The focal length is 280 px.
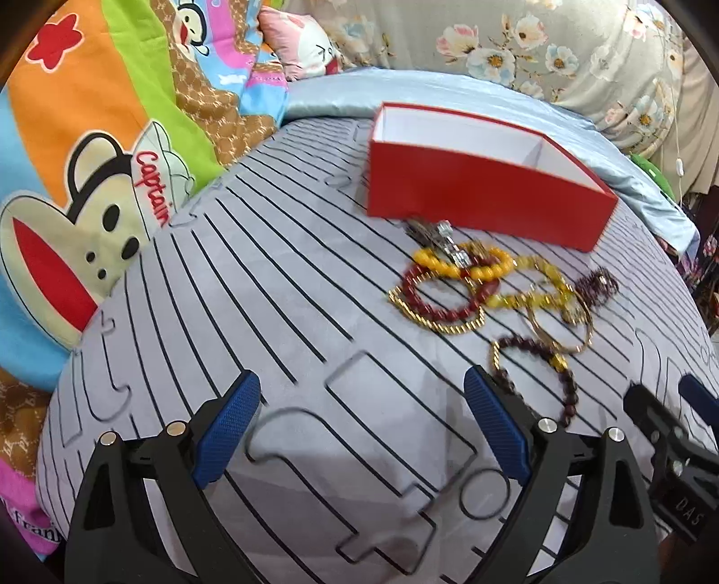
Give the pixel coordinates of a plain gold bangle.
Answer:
(562,327)

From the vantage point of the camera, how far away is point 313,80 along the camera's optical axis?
0.699m

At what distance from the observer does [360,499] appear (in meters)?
0.091

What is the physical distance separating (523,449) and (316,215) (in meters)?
0.209

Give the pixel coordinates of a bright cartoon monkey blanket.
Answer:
[89, 179]

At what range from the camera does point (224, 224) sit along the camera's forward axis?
0.214 m

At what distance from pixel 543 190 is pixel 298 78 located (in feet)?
3.064

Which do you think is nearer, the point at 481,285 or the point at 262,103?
the point at 481,285

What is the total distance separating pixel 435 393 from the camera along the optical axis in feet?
0.408

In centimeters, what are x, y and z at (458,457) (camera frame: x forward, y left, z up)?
(10.2, -4.4, -7.4)

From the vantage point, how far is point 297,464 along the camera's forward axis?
0.331 feet

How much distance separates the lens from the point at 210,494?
8.5 cm

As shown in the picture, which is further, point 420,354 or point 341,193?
point 341,193

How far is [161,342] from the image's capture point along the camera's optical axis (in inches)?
5.36

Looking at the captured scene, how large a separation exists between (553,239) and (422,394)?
7.44 inches

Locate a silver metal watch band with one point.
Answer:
[443, 242]

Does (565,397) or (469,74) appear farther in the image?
(469,74)

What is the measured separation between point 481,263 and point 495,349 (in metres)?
0.065

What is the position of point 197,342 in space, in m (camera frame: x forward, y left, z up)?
(0.139, 0.094, -0.029)

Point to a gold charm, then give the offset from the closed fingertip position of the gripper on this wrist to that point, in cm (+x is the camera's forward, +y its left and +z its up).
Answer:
[559,363], offset (-0.4, -11.7, -0.7)

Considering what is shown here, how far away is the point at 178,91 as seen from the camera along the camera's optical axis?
0.253 m

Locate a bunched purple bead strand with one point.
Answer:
[598,283]

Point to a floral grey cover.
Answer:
[539,41]
